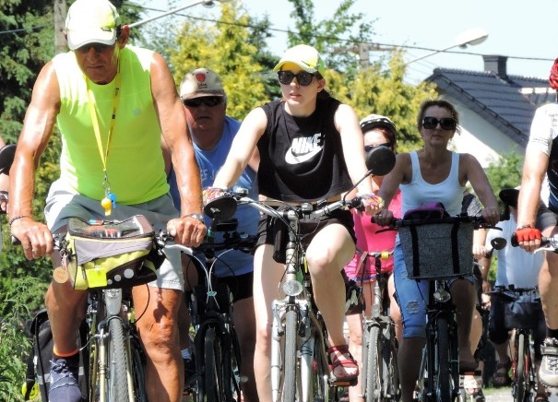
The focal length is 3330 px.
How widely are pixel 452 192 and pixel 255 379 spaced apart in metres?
4.65

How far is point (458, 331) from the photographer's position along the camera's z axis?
22.0 meters

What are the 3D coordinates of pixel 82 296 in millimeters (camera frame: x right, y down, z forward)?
(-871, 423, 14760)

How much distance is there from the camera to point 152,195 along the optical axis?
15075mm

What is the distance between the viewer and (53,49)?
67.2 m

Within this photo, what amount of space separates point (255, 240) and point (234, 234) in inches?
14.3

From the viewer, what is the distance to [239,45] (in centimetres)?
6563

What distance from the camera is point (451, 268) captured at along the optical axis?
21.1 m

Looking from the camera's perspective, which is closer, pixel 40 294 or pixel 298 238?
pixel 298 238

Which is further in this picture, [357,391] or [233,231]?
[357,391]

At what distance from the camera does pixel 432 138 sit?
22.2 meters

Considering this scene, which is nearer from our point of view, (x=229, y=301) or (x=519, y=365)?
(x=229, y=301)

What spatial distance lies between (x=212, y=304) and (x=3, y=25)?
5138 centimetres

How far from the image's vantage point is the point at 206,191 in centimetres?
1636

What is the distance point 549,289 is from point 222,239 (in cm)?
186

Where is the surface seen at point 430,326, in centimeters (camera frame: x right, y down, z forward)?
(96, 80, 2105)

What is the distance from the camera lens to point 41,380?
15.3 metres

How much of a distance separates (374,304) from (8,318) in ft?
13.6

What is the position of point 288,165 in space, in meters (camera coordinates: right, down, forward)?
(0.05, -0.19, 17.38)

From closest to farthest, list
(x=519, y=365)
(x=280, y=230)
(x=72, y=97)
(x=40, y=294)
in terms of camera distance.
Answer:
(x=72, y=97), (x=280, y=230), (x=519, y=365), (x=40, y=294)

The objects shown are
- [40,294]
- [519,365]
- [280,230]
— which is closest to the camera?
[280,230]

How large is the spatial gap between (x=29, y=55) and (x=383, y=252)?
4441cm

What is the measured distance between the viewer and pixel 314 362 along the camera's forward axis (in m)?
16.6
